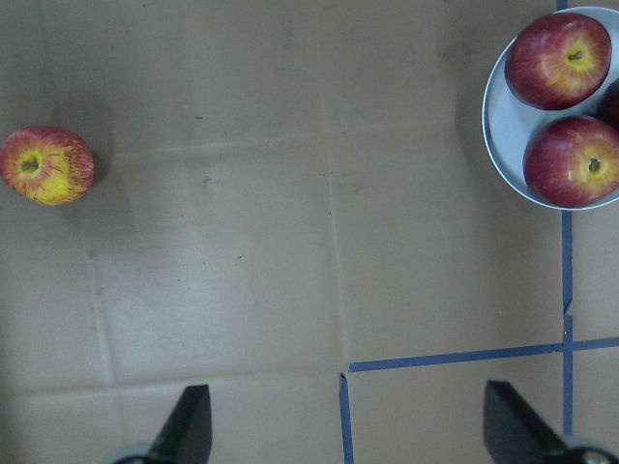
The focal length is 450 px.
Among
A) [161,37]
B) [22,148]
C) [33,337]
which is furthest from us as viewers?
[33,337]

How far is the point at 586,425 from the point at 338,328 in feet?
0.967

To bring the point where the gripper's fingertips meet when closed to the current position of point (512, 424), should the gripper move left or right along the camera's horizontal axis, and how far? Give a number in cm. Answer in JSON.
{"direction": "right", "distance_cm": 4.4}

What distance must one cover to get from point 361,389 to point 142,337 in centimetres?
23.4

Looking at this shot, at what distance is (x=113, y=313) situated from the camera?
45.8 cm

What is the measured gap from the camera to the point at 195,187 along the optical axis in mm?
440

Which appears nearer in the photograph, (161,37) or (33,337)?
(161,37)

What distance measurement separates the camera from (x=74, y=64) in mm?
421

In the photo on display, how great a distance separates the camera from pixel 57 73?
422mm

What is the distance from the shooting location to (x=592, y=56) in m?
0.353

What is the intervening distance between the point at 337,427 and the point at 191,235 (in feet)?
0.841

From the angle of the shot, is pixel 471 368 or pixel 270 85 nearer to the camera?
pixel 270 85

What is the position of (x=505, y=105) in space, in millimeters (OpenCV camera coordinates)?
(182, -120, 421)

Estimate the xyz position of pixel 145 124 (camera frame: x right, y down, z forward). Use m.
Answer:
(-0.158, -0.105, 0.430)

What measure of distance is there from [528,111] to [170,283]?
0.385 metres

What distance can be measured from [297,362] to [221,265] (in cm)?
13.0

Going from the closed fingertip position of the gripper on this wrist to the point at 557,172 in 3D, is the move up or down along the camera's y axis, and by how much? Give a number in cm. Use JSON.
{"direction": "up", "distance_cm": 10.9}

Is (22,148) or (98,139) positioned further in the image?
(98,139)

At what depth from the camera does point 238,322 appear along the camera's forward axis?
1.516ft

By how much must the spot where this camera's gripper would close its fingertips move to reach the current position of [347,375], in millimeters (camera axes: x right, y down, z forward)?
(27, 92, 313)

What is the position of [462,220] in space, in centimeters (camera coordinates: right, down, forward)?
(15.1, -1.3, 44.8)

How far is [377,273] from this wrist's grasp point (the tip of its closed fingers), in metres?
0.301

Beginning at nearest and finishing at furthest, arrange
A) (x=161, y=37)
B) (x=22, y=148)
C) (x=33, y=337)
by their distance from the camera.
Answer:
1. (x=22, y=148)
2. (x=161, y=37)
3. (x=33, y=337)

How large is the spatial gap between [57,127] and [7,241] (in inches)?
4.96

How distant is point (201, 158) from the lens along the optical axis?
436mm

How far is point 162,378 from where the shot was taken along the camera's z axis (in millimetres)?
470

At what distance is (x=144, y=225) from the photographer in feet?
1.461
